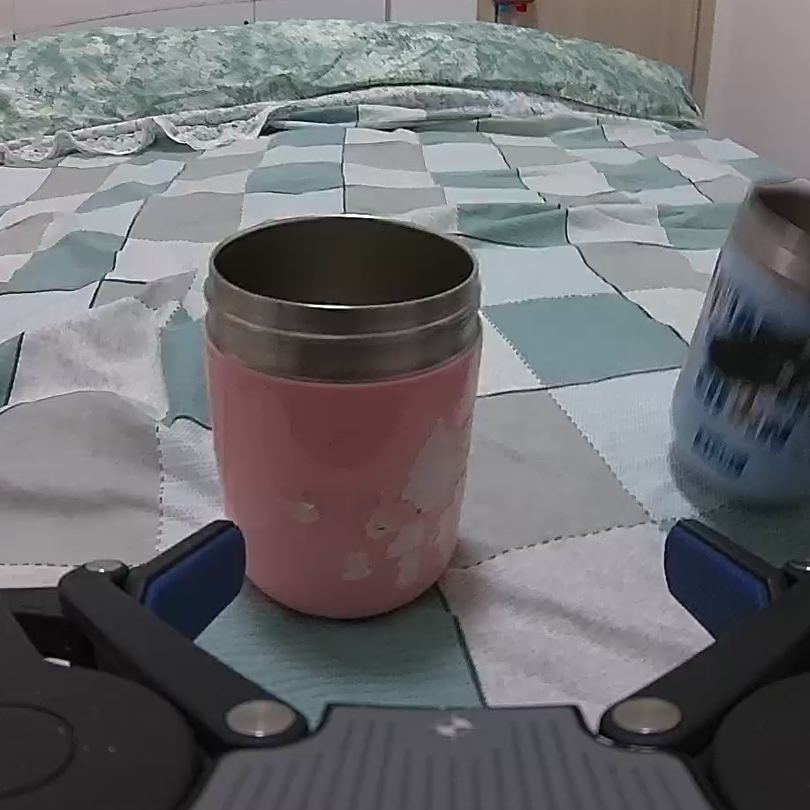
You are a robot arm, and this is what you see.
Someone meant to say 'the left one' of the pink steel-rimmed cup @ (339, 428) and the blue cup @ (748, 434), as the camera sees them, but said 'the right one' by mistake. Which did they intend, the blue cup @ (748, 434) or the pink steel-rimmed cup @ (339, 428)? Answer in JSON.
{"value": "the pink steel-rimmed cup"}

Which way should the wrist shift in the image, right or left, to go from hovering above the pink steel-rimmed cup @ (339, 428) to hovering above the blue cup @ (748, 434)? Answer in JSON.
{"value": "right"}

